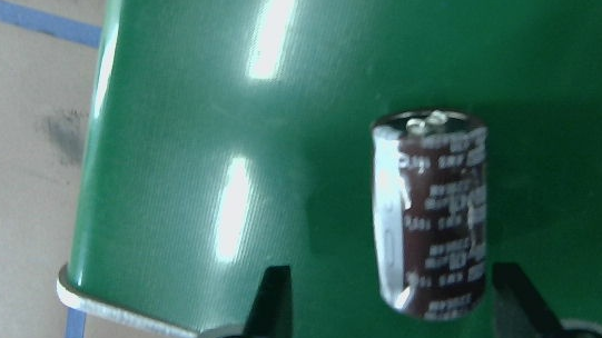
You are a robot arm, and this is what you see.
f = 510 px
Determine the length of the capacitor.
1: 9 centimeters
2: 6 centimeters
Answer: 2
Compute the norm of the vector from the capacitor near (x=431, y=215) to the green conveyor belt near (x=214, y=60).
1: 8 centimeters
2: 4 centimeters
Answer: 1
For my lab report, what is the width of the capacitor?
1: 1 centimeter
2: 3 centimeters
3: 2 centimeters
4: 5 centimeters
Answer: 2
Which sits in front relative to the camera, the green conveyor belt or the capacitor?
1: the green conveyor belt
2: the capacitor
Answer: 2
